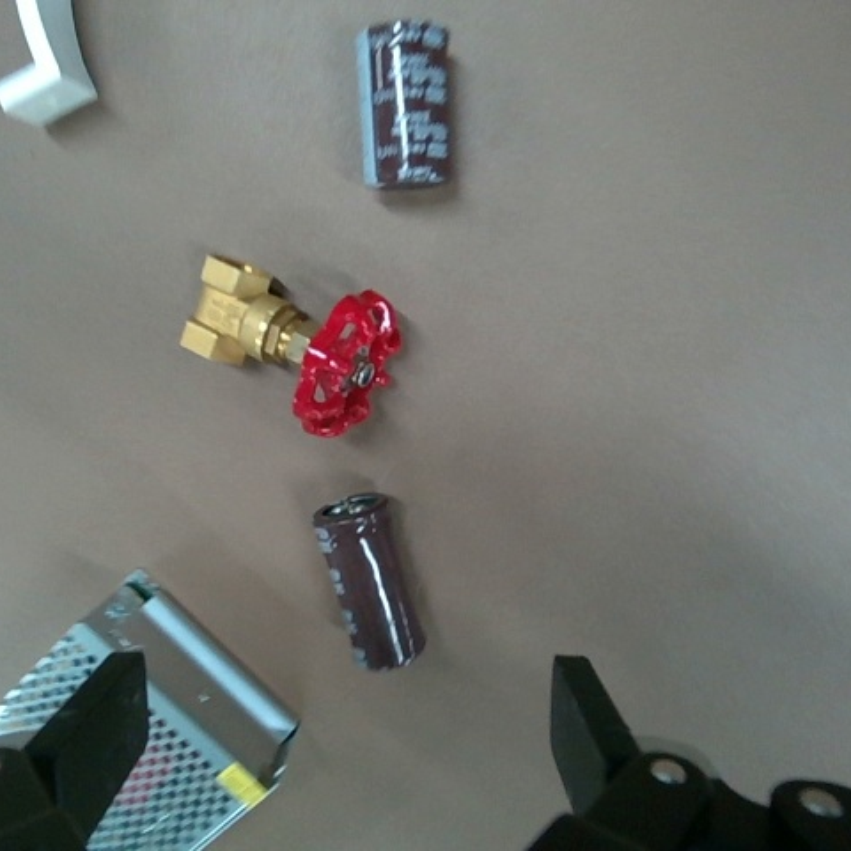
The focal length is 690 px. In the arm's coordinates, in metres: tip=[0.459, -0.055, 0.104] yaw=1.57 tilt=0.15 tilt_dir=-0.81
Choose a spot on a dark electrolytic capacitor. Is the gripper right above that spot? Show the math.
Dark electrolytic capacitor: at (353, 527)
Where the gripper would land: (392, 553)
Error right in the picture ≈ -0.013 m
Error up in the picture ≈ 0.012 m
Picture right, in the arm's axes = (cos(yaw), sin(yaw)) = (cos(1.57), sin(1.57)) = (0.001, 1.000)
Picture up, in the arm's axes = (-sin(yaw), cos(yaw)) = (-1.000, 0.001)
Move = error right · picture right + error up · picture up = -0.013 · (0.001, 1.000) + 0.012 · (-1.000, 0.001) = (-0.012, -0.013) m
New position = tip + move = (0.459, -0.055) + (-0.012, -0.013) = (0.447, -0.068) m
Distance to move = √((-0.012)² + (-0.013)²) = 0.018 m
Lined up (within 0.02 m)? 0.018 < 0.02, so yes
